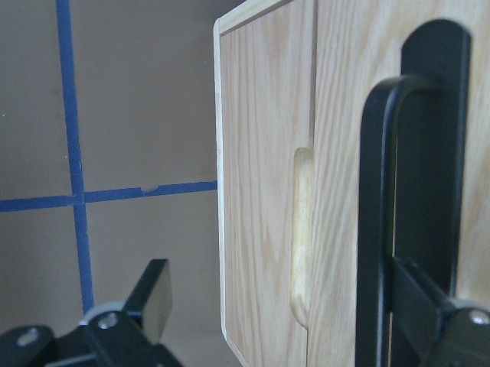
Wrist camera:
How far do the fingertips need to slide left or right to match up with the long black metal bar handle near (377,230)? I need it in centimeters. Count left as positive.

-3.6

